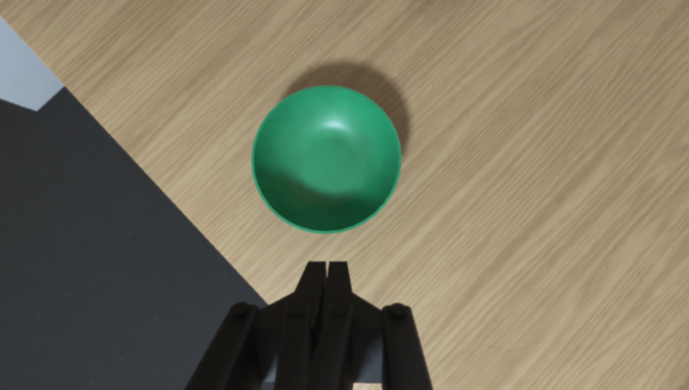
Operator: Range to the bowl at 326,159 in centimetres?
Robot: 37.4
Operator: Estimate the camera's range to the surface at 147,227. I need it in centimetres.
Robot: 120.2
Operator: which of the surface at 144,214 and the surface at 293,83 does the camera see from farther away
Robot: surface at 144,214
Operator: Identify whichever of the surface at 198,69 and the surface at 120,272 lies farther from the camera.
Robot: surface at 120,272
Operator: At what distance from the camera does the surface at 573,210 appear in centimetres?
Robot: 36.4
